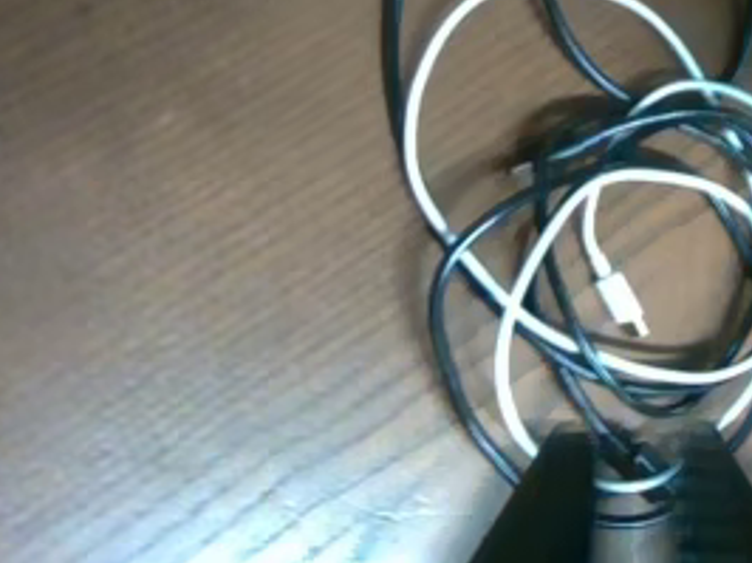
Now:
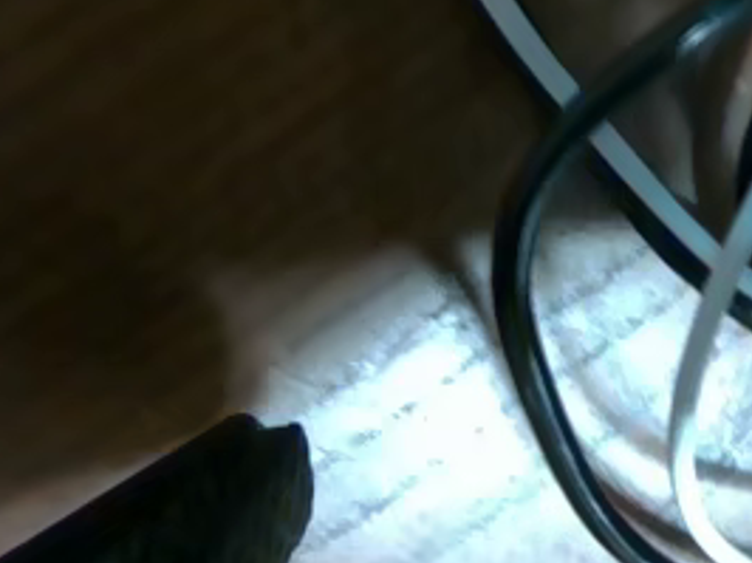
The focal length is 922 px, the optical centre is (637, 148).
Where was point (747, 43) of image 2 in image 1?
[527, 236]
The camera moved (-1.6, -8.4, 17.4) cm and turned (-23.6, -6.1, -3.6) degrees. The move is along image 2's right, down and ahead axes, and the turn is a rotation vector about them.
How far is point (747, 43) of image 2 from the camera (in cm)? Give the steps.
In image 1: (527, 236)
Lens distortion: small
Without the rotation = (527, 236) rotated by (23.6, 6.1, 3.6) degrees = (631, -158)
Disparity in y = -158 − 43 = -201 px
Pixels from centre = -158 − 148 = -306 px
Depth = (focal length × move down − pixels from centre × move ahead) ÷ disparity = (922 × (-8.4) − (-306) × 17.4) ÷ (-201) = (-7744.8 − (-5324.4)) ÷ (-201) = -2420.4 ÷ (-201) = 12.0 cm
